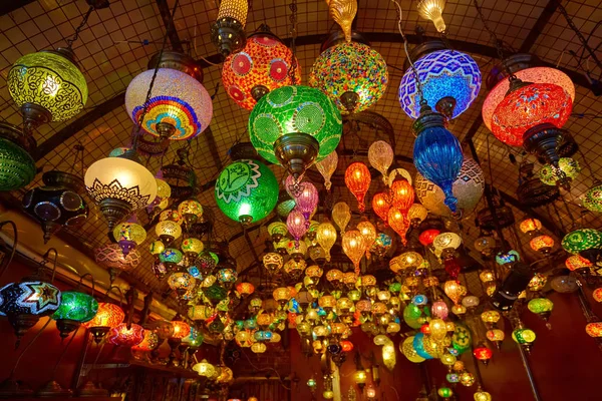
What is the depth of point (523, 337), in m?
4.656
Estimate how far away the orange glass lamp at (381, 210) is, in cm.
340.2
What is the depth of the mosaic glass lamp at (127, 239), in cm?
279.1
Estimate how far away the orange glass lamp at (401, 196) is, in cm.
312.3
